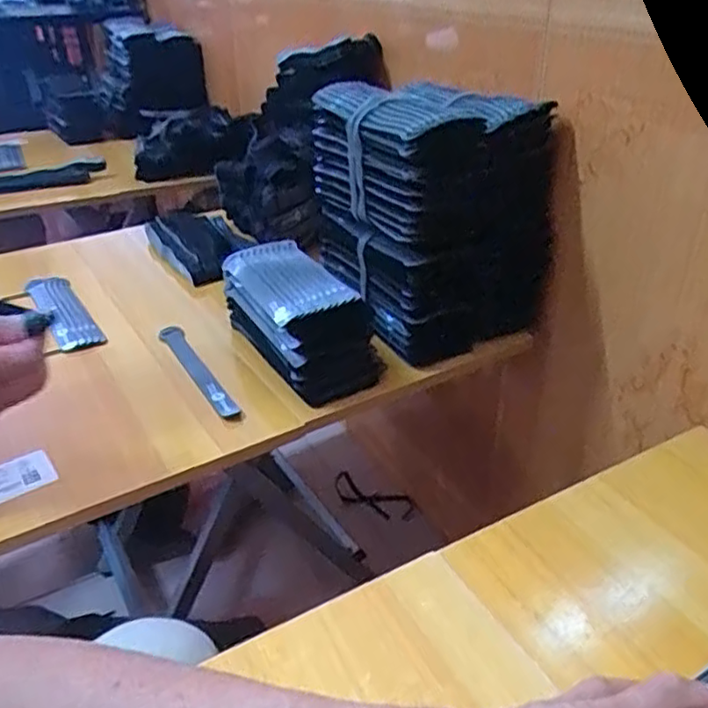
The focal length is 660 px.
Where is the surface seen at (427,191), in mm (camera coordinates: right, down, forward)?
(69, -153, 626)

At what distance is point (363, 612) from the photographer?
0.439 meters

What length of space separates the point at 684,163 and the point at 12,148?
4.770 feet

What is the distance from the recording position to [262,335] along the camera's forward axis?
70.8cm

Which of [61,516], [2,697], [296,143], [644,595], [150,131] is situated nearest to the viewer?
[2,697]

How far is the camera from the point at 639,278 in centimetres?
64.7

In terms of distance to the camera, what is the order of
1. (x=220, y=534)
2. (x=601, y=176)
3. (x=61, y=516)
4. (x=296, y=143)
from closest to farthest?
(x=61, y=516) < (x=601, y=176) < (x=296, y=143) < (x=220, y=534)

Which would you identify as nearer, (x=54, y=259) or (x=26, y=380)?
(x=26, y=380)

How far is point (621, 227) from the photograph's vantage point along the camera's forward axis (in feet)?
2.130

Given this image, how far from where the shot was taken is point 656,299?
63.0 centimetres

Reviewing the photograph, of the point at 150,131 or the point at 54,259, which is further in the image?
the point at 150,131

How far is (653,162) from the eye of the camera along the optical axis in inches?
23.51

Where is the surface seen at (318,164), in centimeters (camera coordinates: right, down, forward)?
(-4.1, -21.9, 76.8)

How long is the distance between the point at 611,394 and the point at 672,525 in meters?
0.219

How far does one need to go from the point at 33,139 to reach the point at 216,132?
1.746 ft

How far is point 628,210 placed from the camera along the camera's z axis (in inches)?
24.92

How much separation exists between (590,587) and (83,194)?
3.629ft

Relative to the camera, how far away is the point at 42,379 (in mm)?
504

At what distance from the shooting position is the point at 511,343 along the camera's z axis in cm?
75.0

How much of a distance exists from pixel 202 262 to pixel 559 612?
66.0cm

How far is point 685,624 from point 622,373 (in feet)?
0.968

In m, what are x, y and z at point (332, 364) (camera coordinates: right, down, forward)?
(-0.021, 0.010, 0.636)

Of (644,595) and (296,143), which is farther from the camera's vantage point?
(296,143)
